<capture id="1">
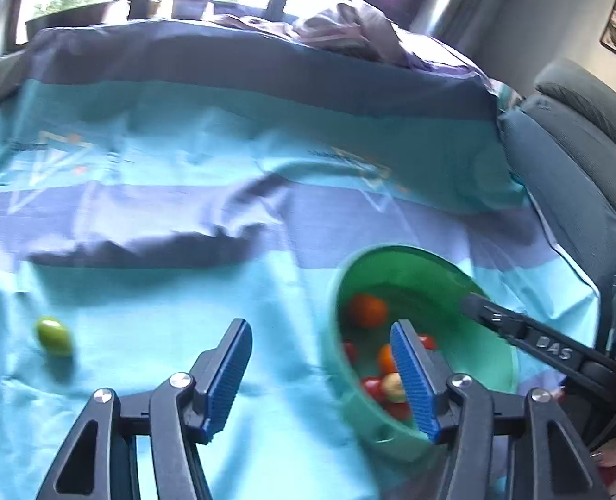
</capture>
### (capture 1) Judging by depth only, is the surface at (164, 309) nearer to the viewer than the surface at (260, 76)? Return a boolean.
True

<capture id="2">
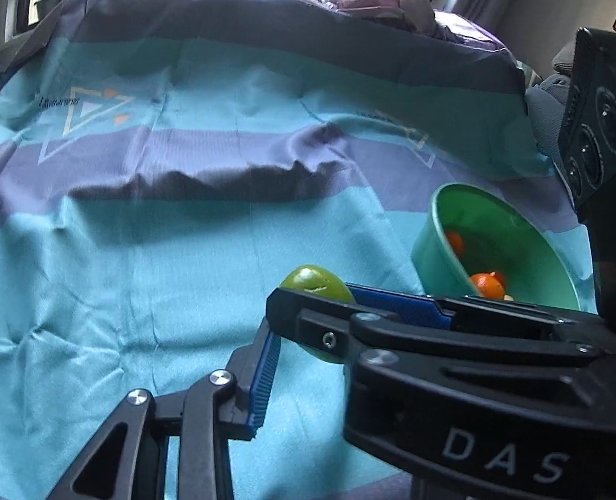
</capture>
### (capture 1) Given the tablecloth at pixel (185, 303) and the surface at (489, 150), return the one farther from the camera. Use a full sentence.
Of the tablecloth at pixel (185, 303) and the surface at (489, 150), the one with the larger depth is the surface at (489, 150).

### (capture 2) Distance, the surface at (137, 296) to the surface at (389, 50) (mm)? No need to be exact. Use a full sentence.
The surface at (389, 50) lies at a distance from the surface at (137, 296) of about 652 millimetres.

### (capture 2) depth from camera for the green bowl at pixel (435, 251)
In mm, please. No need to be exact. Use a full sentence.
The estimated depth of the green bowl at pixel (435, 251) from the camera is 198 millimetres.

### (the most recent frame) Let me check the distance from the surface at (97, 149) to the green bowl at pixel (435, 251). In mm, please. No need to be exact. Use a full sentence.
The real-world distance between the surface at (97, 149) and the green bowl at pixel (435, 251) is approximately 381 millimetres.

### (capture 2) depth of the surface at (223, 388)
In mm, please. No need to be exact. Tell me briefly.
The surface at (223, 388) is at a depth of 71 millimetres.

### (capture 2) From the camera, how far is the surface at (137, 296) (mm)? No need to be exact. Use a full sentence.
Measured from the camera, the surface at (137, 296) is 180 millimetres away.

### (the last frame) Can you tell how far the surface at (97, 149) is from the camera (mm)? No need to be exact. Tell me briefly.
The depth of the surface at (97, 149) is 261 millimetres.

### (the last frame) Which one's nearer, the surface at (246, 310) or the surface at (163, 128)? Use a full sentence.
Weighing the surface at (246, 310) against the surface at (163, 128) for camera distance, the nearer is the surface at (246, 310).

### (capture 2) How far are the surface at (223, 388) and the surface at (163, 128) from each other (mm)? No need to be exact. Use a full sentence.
The straight-line distance between the surface at (223, 388) and the surface at (163, 128) is 359 millimetres.

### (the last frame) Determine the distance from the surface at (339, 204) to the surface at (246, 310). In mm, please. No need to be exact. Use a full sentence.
A straight line from the surface at (339, 204) to the surface at (246, 310) would be 138 millimetres long.

